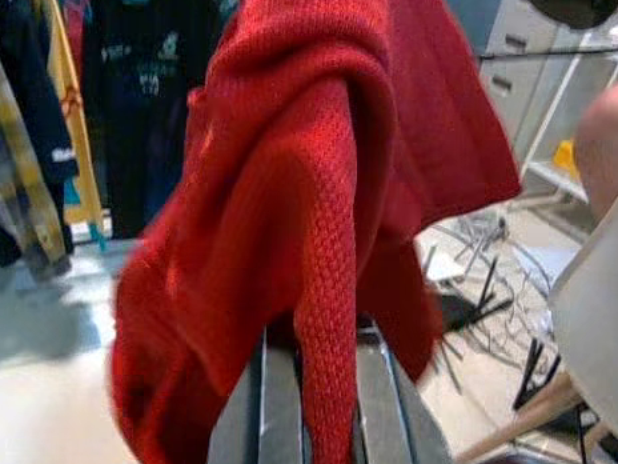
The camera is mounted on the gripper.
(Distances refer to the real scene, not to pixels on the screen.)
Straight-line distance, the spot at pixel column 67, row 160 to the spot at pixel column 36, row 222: 15.8 cm.
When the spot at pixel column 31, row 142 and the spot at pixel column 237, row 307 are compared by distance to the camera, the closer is the spot at pixel column 237, row 307.
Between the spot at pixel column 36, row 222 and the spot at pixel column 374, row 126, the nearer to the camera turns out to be the spot at pixel column 374, row 126.
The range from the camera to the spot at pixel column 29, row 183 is 108.2 cm.
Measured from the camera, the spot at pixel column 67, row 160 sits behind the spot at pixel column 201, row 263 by 96.8 cm.
